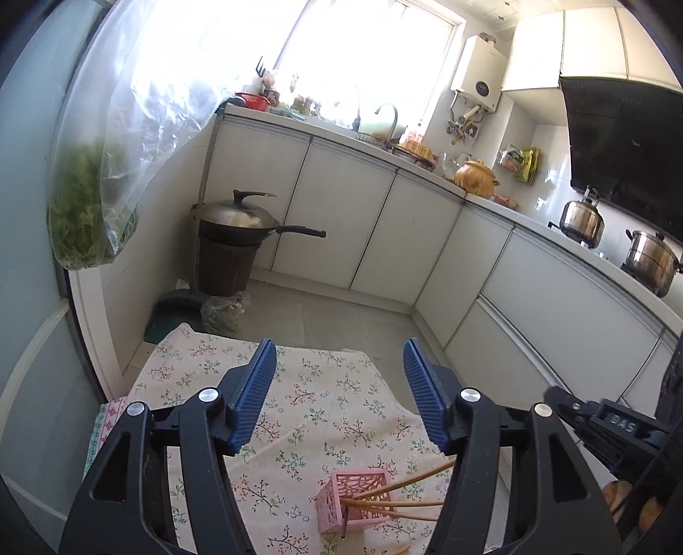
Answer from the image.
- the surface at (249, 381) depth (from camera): 0.09 m
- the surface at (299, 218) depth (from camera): 1.14 m
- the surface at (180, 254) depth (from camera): 0.93 m
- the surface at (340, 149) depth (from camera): 1.02 m
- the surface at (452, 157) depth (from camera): 1.58 m
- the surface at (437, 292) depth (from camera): 1.30 m
